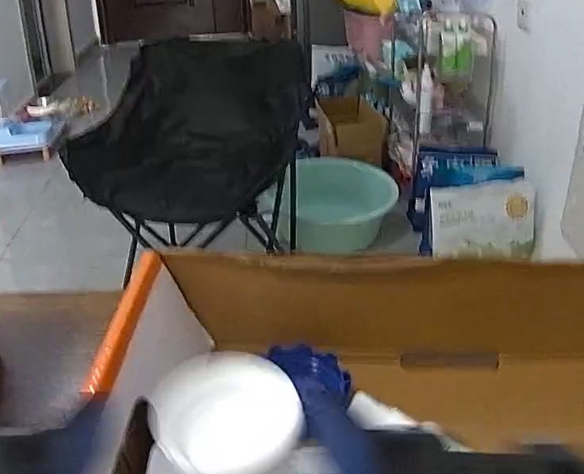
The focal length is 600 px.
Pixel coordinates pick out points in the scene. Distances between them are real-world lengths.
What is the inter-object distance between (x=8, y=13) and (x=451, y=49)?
7.298ft

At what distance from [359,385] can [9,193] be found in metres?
2.19

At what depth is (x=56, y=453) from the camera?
9.0 cm

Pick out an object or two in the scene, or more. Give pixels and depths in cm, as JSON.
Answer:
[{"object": "black folding chair", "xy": [192, 133], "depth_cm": 148.4}, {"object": "open cardboard box", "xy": [376, 308], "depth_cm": 30.9}, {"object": "round white lid", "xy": [228, 416], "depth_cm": 14.6}, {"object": "green basin", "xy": [336, 201], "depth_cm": 183.6}]

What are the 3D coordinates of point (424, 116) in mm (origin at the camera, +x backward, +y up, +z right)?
(-1802, 372, 415)

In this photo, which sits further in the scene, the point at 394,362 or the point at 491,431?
the point at 394,362

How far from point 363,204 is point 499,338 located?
1507mm

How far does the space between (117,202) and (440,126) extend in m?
1.05

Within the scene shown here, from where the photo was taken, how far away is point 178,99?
148.7 centimetres

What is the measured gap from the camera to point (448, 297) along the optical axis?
30.4 cm

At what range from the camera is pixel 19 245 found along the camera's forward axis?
1845 mm

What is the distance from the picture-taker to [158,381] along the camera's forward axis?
258 millimetres

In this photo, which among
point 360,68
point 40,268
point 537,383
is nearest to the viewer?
point 537,383

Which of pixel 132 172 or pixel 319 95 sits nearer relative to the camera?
pixel 132 172

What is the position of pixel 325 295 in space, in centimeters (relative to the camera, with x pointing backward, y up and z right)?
(-30.7, -3.0, 1.7)

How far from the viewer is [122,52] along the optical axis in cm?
400.0

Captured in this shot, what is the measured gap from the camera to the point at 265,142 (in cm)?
140.0

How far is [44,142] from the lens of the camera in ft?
7.83
